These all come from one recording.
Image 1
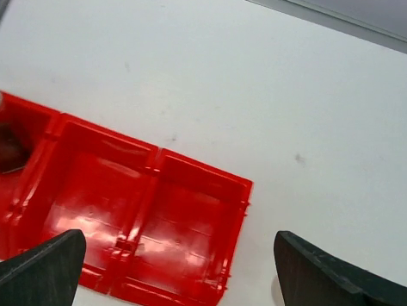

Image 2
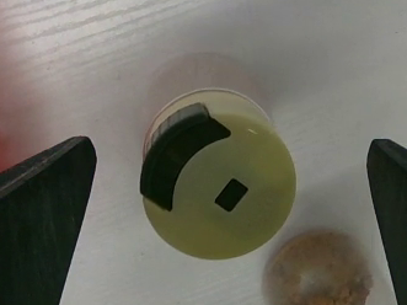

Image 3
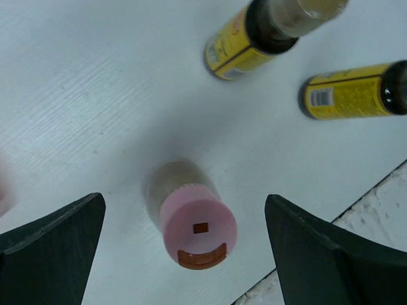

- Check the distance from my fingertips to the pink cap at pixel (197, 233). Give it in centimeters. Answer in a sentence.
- The gap between the jaw tips and the pink cap at pixel (197, 233) is about 3.6 centimetres.
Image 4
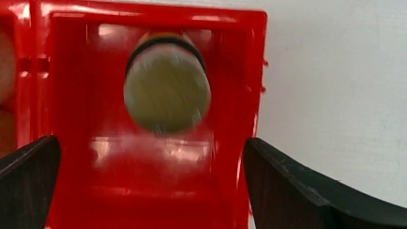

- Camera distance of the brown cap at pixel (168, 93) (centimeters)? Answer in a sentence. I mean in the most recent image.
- Looking through the camera, the brown cap at pixel (168, 93) is about 11.5 centimetres away.
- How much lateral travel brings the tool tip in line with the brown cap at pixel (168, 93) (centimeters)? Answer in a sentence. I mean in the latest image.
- Measured sideways from the fingers, the position of the brown cap at pixel (168, 93) is 0.6 centimetres right.
